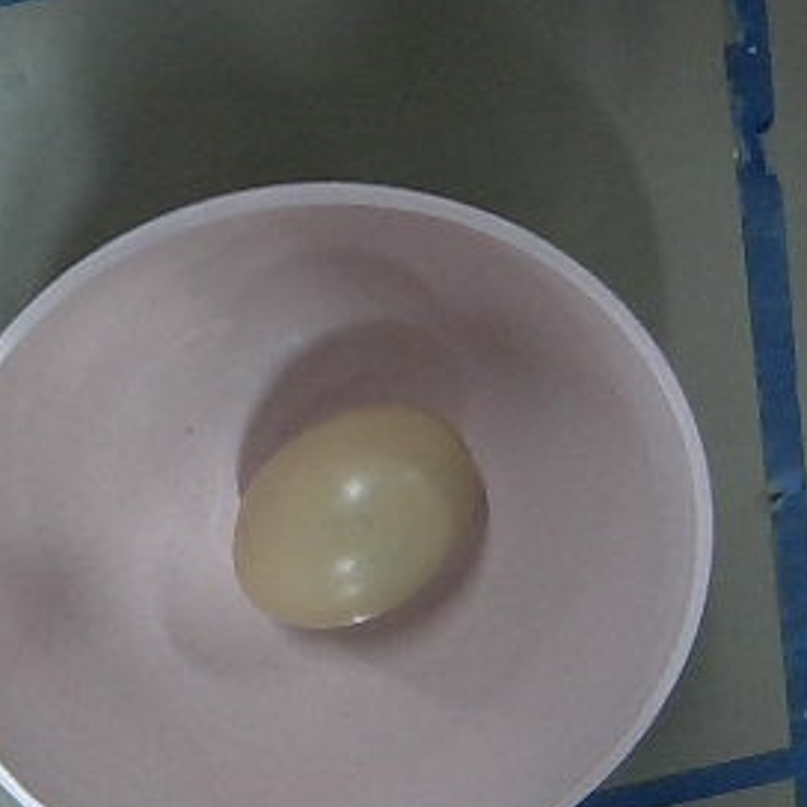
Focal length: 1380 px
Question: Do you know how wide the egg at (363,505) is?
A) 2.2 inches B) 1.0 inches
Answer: A) 2.2 inches

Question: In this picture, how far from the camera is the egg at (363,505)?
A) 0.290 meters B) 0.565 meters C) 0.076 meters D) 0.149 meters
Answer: A) 0.290 meters

